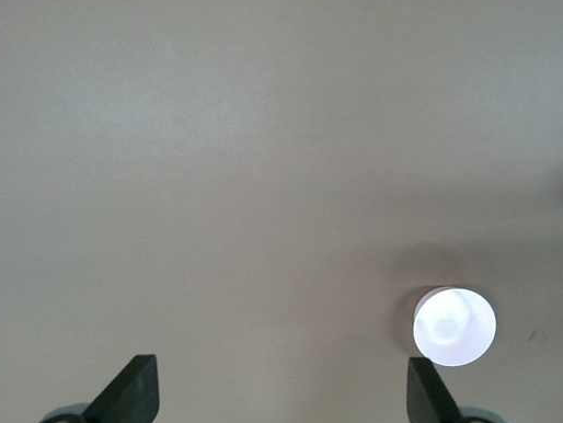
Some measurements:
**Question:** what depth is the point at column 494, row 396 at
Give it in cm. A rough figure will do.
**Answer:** 64

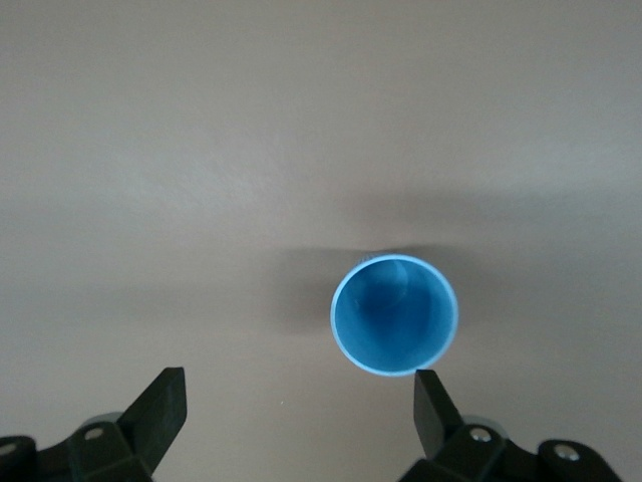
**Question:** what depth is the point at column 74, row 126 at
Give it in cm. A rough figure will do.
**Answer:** 34

